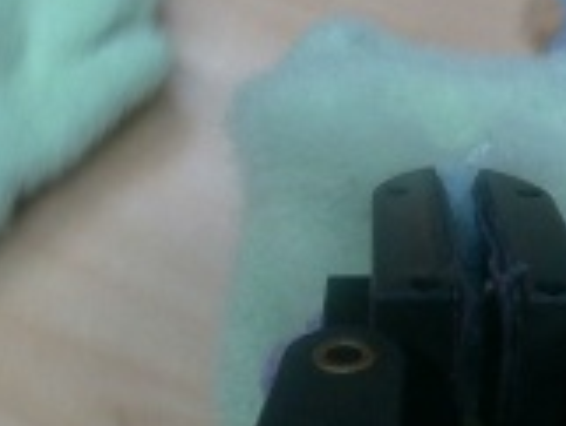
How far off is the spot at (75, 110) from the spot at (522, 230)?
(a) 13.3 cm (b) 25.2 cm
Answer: a
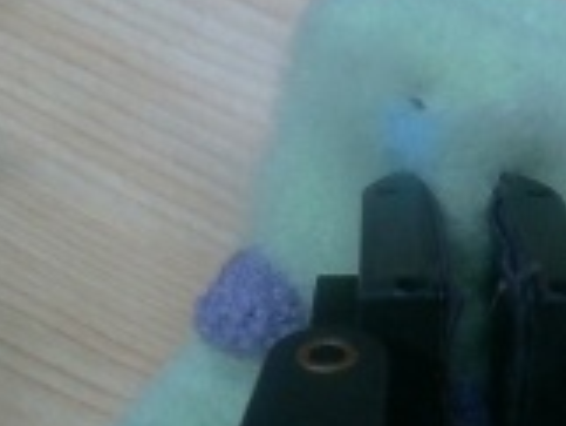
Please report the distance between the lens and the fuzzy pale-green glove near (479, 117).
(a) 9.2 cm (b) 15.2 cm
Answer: a
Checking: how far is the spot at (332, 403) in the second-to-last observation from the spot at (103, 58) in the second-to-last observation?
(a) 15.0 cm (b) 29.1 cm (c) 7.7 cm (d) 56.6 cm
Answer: a
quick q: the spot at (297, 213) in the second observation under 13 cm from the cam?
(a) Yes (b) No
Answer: a
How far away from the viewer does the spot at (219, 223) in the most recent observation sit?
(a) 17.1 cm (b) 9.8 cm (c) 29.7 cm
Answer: a
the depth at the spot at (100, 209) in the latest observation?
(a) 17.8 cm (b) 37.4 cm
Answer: a
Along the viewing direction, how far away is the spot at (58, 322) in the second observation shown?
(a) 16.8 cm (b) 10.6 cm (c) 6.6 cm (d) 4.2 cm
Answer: a
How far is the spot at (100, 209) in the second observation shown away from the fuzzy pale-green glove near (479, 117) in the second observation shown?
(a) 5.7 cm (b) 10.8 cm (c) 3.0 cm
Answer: b
